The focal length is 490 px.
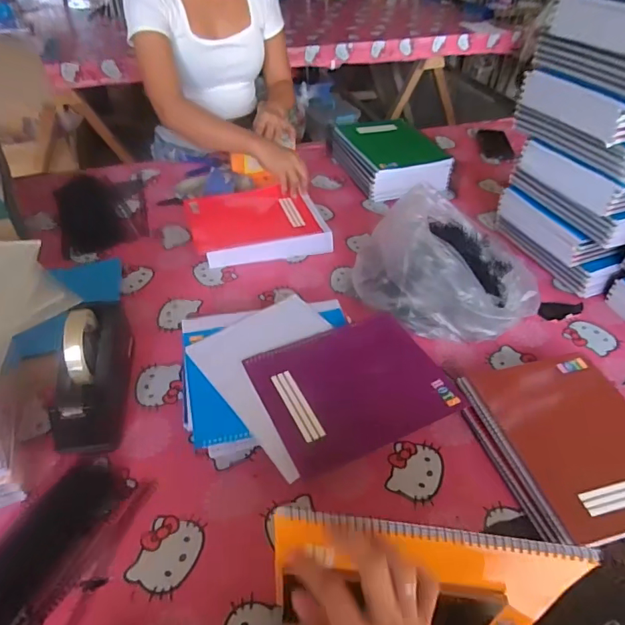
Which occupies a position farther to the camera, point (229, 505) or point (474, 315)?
point (474, 315)

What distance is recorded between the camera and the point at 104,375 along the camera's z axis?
26.21 inches

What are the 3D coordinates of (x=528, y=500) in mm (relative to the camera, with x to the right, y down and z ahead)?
(270, 235, 612)

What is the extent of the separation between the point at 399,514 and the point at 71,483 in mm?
418

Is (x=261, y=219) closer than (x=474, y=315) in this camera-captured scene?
No

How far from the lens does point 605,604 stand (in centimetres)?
54.8

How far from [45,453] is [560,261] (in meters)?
0.925

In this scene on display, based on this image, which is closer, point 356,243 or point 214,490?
point 214,490

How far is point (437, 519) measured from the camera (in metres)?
0.613

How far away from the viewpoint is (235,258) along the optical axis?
97.3cm

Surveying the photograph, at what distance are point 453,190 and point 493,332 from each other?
1.872 ft

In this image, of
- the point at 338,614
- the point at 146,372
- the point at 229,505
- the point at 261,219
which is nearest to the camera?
the point at 338,614

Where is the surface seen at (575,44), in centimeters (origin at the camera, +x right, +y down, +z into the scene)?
(42.2, -42.9, 78.4)

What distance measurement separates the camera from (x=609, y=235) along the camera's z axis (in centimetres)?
84.6

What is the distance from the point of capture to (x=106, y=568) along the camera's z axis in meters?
0.551

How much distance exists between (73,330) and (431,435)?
1.689 ft

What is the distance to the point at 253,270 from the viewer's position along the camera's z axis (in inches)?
38.31

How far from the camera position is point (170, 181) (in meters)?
1.226

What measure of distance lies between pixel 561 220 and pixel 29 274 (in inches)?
34.80

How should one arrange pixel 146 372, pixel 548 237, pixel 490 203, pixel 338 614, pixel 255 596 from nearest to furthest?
pixel 338 614 → pixel 255 596 → pixel 146 372 → pixel 548 237 → pixel 490 203

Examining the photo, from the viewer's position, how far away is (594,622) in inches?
21.20

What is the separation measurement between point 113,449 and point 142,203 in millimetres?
662

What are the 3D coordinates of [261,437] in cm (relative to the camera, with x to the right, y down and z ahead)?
(-6.6, 16.1, 62.9)
